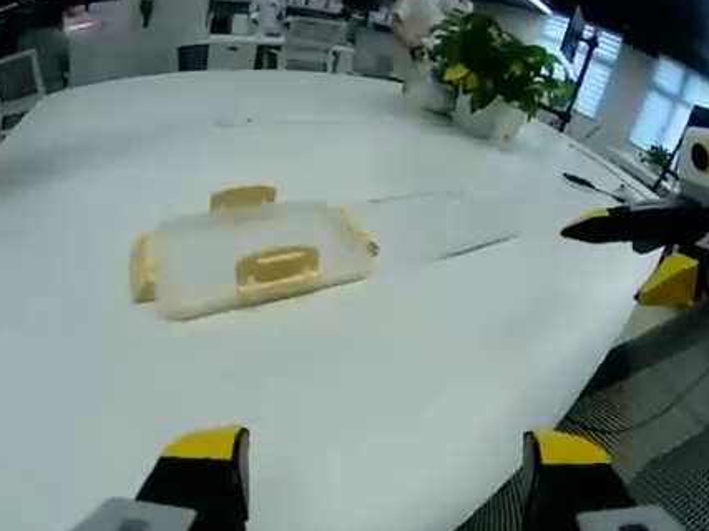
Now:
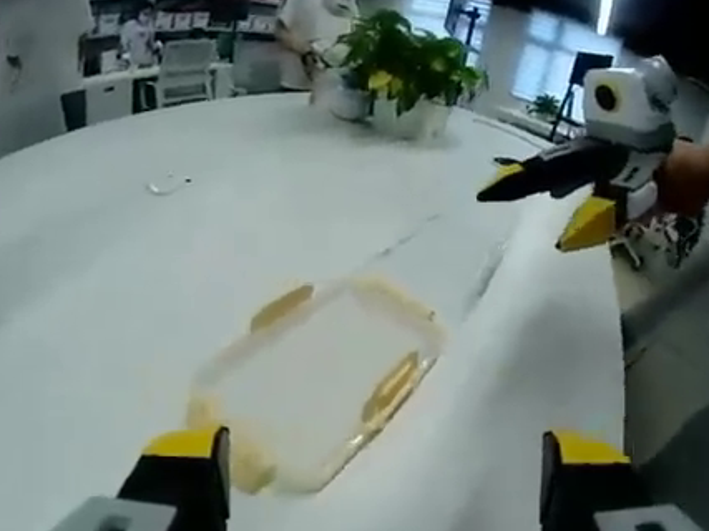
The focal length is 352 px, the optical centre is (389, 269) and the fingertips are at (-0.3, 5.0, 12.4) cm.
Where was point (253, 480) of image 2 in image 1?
[138, 286]
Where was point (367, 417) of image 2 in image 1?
[240, 279]
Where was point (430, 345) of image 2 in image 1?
[358, 268]
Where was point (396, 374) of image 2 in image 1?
[280, 254]
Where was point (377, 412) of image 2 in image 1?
[253, 281]
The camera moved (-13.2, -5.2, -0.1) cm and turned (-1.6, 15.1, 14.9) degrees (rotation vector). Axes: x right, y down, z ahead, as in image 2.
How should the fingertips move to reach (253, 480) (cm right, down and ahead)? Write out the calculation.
Match in image 1: (138, 286)
Lens distortion: too large to triangulate
Estimated depth ~ 15.0 cm
Right of the camera ~ -7.1 cm
Down from the camera ~ 11.1 cm
Offset = (right, down, depth) - fingertips = (-7.1, 11.1, 15.0) - (-0.3, 5.0, 12.4) = (-6.8, 6.1, 2.6) cm
Between the fingers? no
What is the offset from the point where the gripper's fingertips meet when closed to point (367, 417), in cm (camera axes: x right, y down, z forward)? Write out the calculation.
Match in image 1: (240, 279)
Lens distortion: small
Without the rotation = (240, 279) rotated by (1.6, -15.1, -14.9) degrees = (123, 328)
Disparity in x = 123 - 367 = -244 px
Pixels from centre = 123 - 389 = -266 px
Depth = (focal length * move right - pixels from centre * move ahead) / disparity = (352 * (-13.2) - (-266) * (-0.1)) / (-244) = (-4646.4 - 26.6) / (-244) = -4673 / (-244) = 19.2 cm
Right of the camera ~ -1.2 cm
Down from the camera ~ 8.6 cm
Offset = (right, down, depth) - fingertips = (-1.2, 8.6, 19.2) - (-0.3, 5.0, 12.4) = (-0.9, 3.6, 6.8) cm
Between the fingers? no
